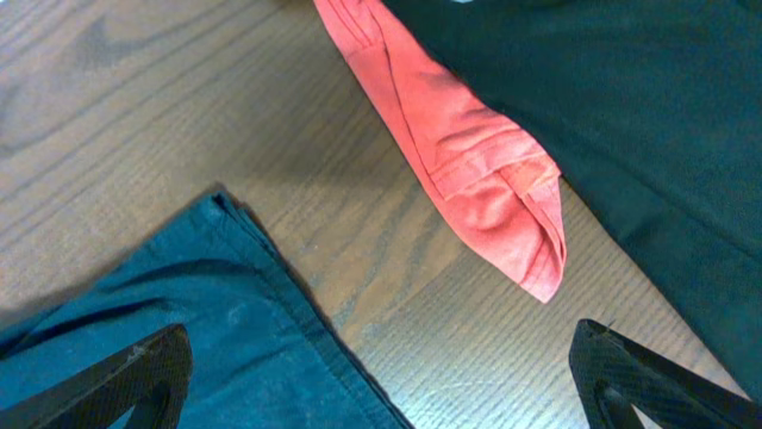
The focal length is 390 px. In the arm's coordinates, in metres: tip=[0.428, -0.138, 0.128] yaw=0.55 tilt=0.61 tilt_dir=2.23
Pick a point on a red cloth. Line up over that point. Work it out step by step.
Red cloth: pixel (482, 166)
Spot straight below the gripper: (395, 312)
Gap right in the image ≈ 0.049 m
Gap up in the image ≈ 0.080 m
Image right, in the arm's axes = (cos(yaw), sin(yaw)) = (cos(0.55), sin(0.55)) = (0.853, 0.523)
Image up, in the arm's axes = (-sin(yaw), cos(yaw)) = (-0.523, 0.853)
Move = gap right · image right + gap up · image up = 0.049 · (0.853, 0.523) + 0.080 · (-0.523, 0.853) = (0.000, 0.094) m
New position = tip + move = (0.428, -0.138) + (0.000, 0.094) = (0.428, -0.044) m
Distance to move = √(0.000² + 0.094²) = 0.094 m
Already lined up (within 0.02 m)? 0.094 ≥ 0.02, so no
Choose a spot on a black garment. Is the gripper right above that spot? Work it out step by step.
Black garment: pixel (623, 76)
Spot straight below the gripper: (395, 312)
Gap right in the image ≈ 0.136 m
Gap up in the image ≈ 0.137 m
Image right, in the arm's axes = (cos(yaw), sin(yaw)) = (cos(0.55), sin(0.55)) = (0.853, 0.523)
Image up, in the arm's axes = (-sin(yaw), cos(yaw)) = (-0.523, 0.853)
Move = gap right · image right + gap up · image up = 0.136 · (0.853, 0.523) + 0.137 · (-0.523, 0.853) = (0.044, 0.188) m
New position = tip + move = (0.428, -0.138) + (0.044, 0.188) = (0.472, 0.050) m
Distance to move = √(0.044² + 0.188²) = 0.193 m
Lined up (within 0.02 m)? 0.193 ≥ 0.02, so no
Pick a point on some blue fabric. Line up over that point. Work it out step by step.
Blue fabric: pixel (279, 377)
Spot straight below the gripper: (395, 312)
Gap right in the image ≈ -0.068 m
Gap up in the image ≈ -0.038 m
Image right, in the arm's axes = (cos(yaw), sin(yaw)) = (cos(0.55), sin(0.55)) = (0.853, 0.523)
Image up, in the arm's axes = (-sin(yaw), cos(yaw)) = (-0.523, 0.853)
Move = gap right · image right + gap up · image up = -0.068 · (0.853, 0.523) + (-0.038) · (-0.523, 0.853) = (-0.038, -0.068) m
New position = tip + move = (0.428, -0.138) + (-0.038, -0.068) = (0.390, -0.206) m
Distance to move = √((-0.038)² + (-0.068)²) = 0.078 m
Already lined up (within 0.02 m)? 0.078 ≥ 0.02, so no
